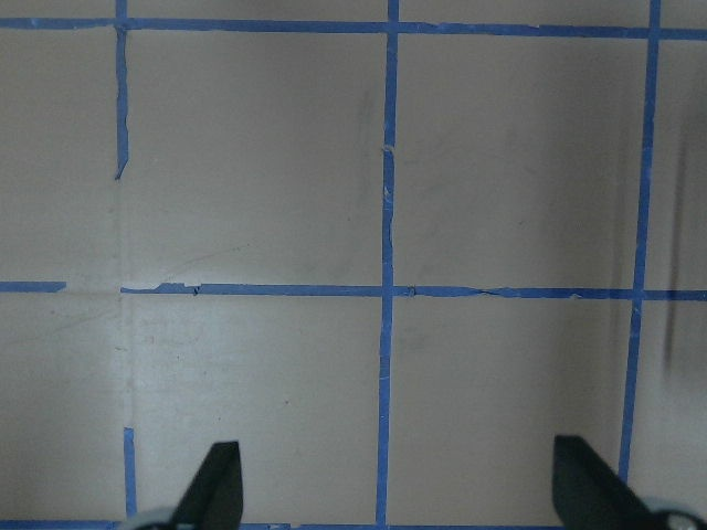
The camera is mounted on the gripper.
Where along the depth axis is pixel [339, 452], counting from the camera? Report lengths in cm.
It's 49.9 cm away.

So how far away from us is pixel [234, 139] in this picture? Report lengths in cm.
Estimated at 46.8 cm.

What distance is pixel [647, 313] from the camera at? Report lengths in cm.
Looks like 48.8 cm.

